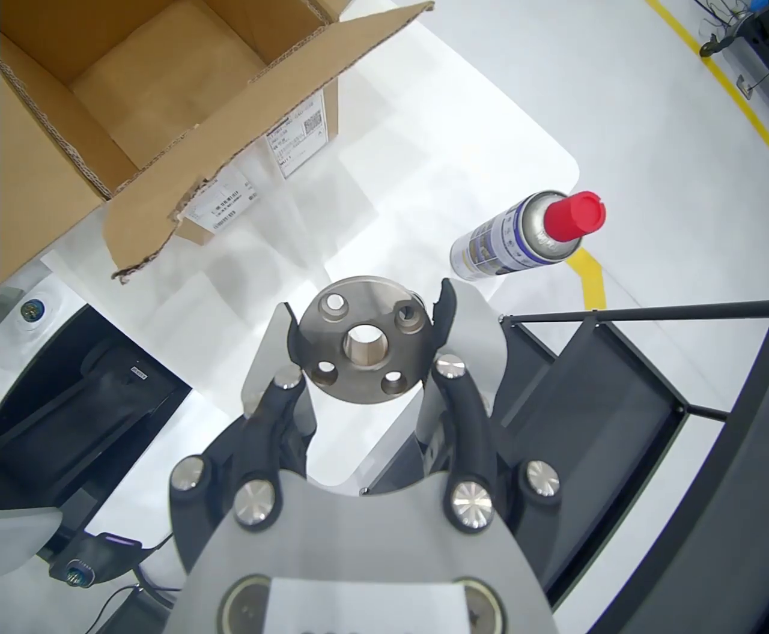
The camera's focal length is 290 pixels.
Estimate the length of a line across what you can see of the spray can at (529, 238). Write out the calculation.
True size ≈ 5.9 cm
Endpoints: (511, 207), (545, 265)
Apparent size = sqrt((545 - 511)^2 + (265 - 207)^2) = 67 px
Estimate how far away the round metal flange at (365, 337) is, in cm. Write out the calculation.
True size ≈ 5.2 cm
Endpoints: (365, 276), (365, 403)
Apparent size = 403 - 276 = 127 px
Depth = focal length * true size / apparent size = 290 * 5.2 / 127 = 11.9 cm
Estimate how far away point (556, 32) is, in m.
1.142
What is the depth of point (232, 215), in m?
0.354
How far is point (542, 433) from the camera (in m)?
0.626
